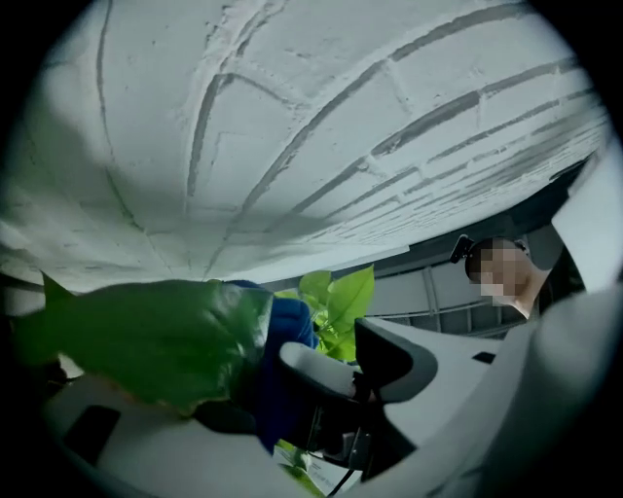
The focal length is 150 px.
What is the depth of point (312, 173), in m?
0.140
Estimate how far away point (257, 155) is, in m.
0.102
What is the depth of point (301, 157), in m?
0.115
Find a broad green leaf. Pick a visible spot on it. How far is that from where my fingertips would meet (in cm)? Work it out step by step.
Where the fingertips would meet: pixel (320, 315), depth ~ 11.0 cm
Broad green leaf: pixel (351, 293), depth ~ 41.0 cm
Forward = object depth - fingertip depth = 41.0 - 11.0 = 30.0 cm
Right of the fingertips ~ 11.4 cm
Down from the fingertips ~ 7.9 cm
Straight-line distance = sqrt(forward**2 + right**2 + down**2) = sqrt(30.0**2 + 11.4**2 + 7.9**2) = 33.1 cm
